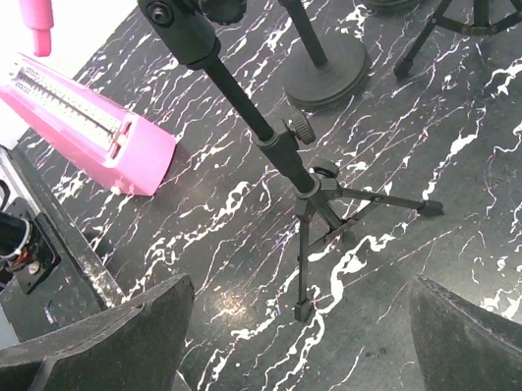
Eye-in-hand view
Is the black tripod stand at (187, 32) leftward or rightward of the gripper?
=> left
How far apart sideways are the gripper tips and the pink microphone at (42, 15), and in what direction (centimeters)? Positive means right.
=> -27.3
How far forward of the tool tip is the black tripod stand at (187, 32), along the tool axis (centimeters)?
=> 9.5
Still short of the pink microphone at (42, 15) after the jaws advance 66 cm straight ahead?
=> nope
